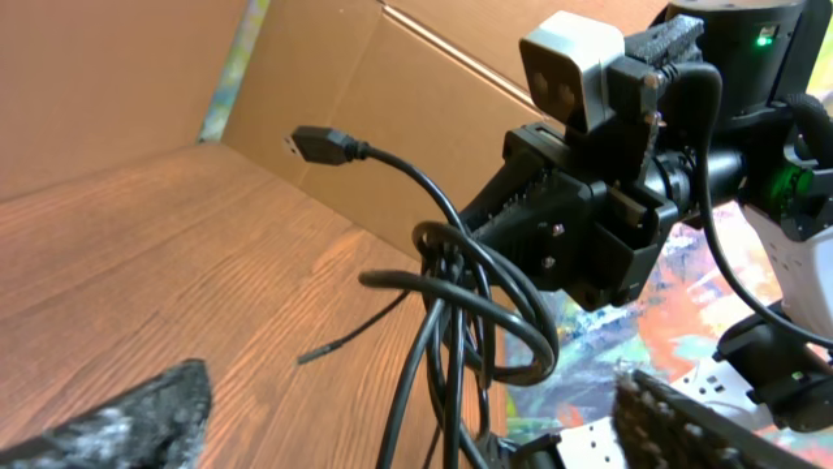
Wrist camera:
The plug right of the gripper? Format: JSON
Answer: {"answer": false}
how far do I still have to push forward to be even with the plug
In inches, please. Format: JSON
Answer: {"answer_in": 4.2}
